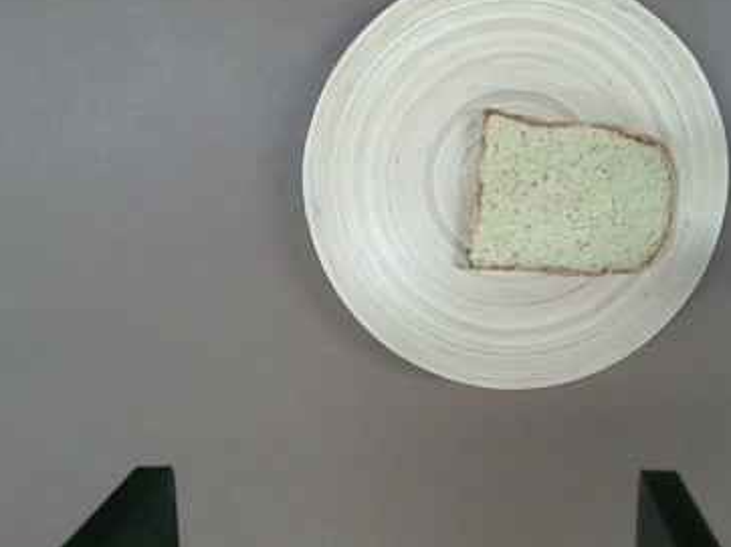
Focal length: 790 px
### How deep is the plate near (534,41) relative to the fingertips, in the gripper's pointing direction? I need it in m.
0.409

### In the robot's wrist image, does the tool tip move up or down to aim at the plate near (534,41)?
up

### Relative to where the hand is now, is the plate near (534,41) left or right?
right

